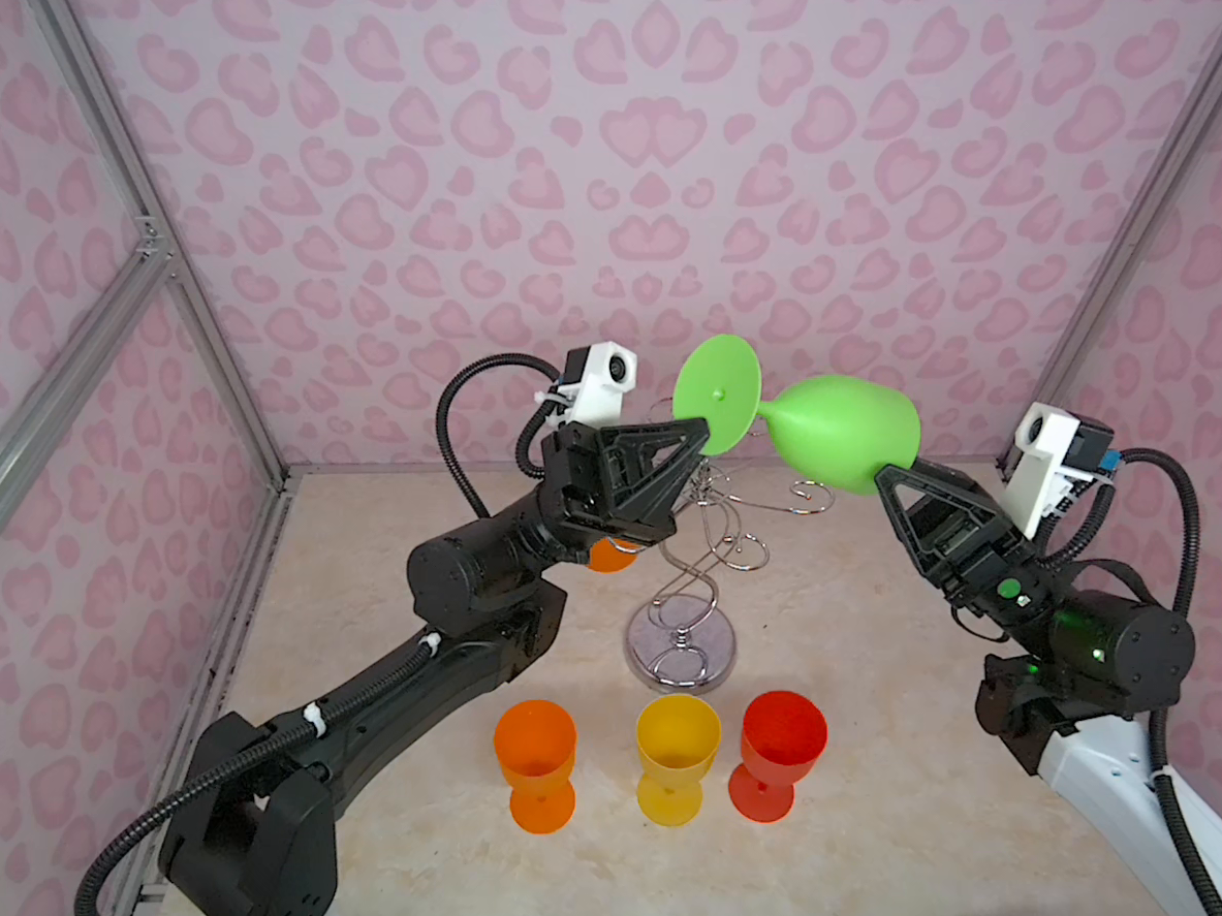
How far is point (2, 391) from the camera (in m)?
0.730
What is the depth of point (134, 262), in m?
0.902
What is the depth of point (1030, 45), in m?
0.818
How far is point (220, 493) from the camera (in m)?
1.126
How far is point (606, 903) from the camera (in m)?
0.822
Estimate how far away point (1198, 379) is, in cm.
89.6
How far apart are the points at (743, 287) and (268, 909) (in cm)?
88.7
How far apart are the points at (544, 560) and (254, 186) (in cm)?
67.0
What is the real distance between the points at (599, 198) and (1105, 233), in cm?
63.9
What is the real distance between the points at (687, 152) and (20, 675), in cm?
89.3
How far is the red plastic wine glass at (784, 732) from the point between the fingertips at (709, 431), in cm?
42.2
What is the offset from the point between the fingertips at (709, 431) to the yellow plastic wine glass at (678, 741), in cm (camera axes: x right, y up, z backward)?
1.3, -29.0, -34.1
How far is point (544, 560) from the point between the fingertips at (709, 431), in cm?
15.9
